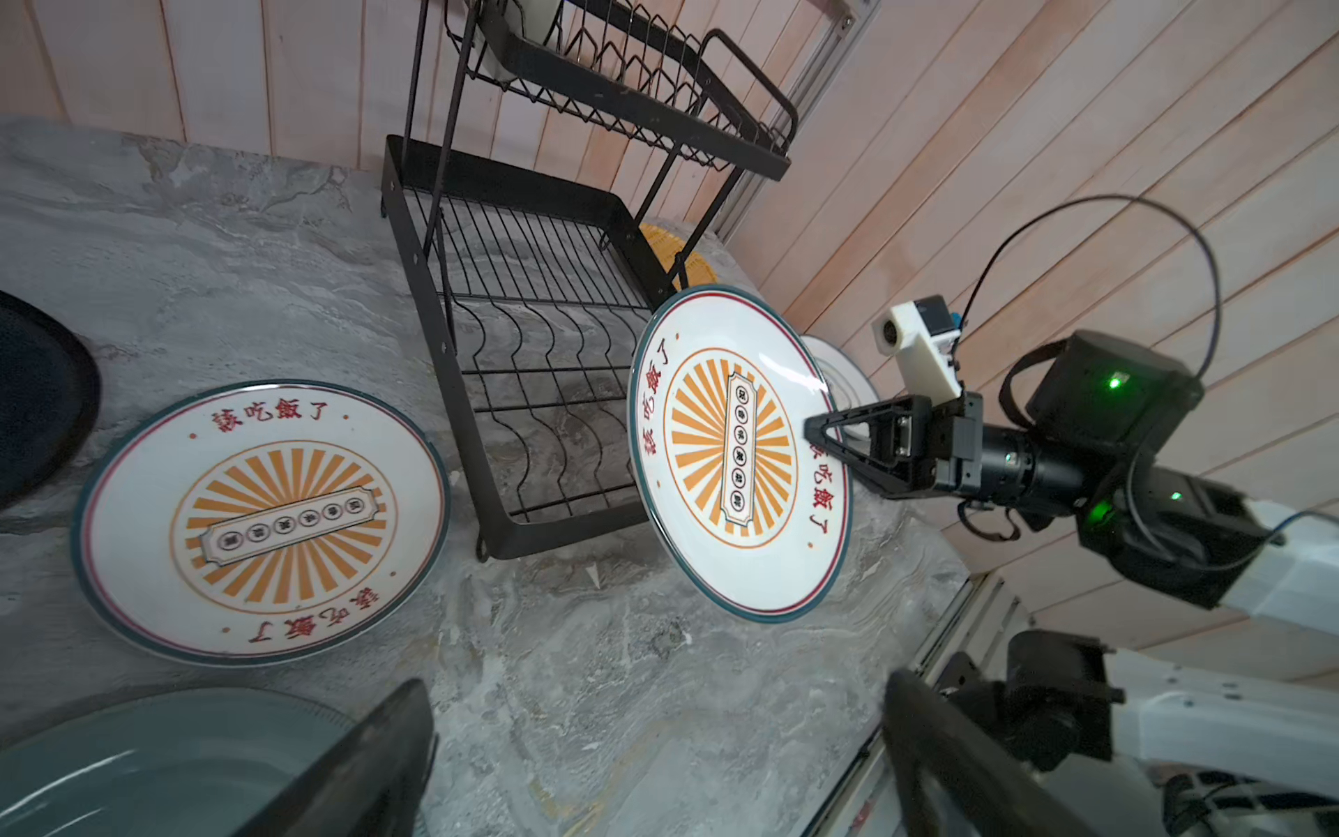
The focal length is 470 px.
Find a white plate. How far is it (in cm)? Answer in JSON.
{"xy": [262, 515], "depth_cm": 29.1}
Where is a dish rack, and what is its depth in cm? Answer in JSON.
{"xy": [537, 277], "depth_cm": 55.2}
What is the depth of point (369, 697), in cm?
27.1
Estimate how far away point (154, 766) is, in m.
0.210
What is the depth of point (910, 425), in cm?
33.7
